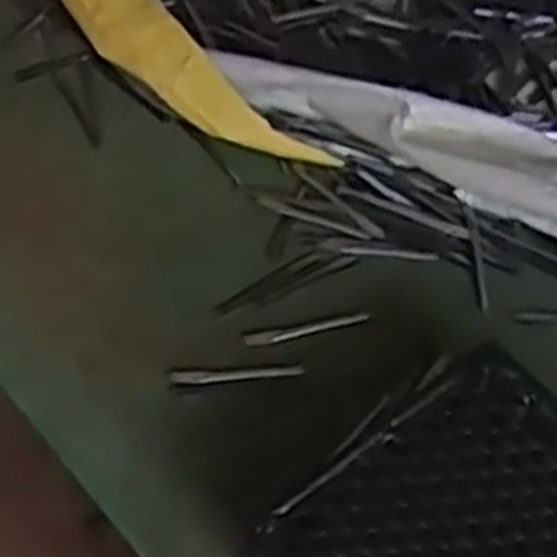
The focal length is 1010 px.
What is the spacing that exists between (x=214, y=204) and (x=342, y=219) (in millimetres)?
75

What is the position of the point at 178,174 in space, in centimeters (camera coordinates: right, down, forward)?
(-5.9, -6.1, 60.3)

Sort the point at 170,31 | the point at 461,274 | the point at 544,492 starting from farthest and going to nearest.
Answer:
the point at 170,31 > the point at 461,274 > the point at 544,492

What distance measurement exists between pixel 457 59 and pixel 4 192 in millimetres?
289

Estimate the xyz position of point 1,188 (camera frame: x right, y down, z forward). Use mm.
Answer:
(-166, -54, 615)

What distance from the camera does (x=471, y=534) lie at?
0.40 meters

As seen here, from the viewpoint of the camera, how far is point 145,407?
20.39 inches

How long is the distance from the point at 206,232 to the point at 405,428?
0.20 metres

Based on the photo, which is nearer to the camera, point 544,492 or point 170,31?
point 544,492

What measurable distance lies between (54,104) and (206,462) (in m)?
0.28

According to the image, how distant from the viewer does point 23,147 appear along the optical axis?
641 millimetres

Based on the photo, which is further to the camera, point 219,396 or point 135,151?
point 135,151

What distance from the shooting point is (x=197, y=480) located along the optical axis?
500mm

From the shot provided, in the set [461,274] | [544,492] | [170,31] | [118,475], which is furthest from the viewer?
[170,31]

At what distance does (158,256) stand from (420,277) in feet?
0.48

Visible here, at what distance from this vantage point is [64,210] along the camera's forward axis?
0.60 meters

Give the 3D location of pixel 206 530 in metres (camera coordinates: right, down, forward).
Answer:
(-0.035, 0.123, 0.485)

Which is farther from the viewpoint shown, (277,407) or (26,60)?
(26,60)

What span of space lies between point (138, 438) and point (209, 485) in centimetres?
4.4

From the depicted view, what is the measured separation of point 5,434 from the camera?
1.16 m

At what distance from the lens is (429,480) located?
1.372 ft

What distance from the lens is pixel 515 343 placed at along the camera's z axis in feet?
1.73

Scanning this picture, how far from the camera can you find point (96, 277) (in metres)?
0.56
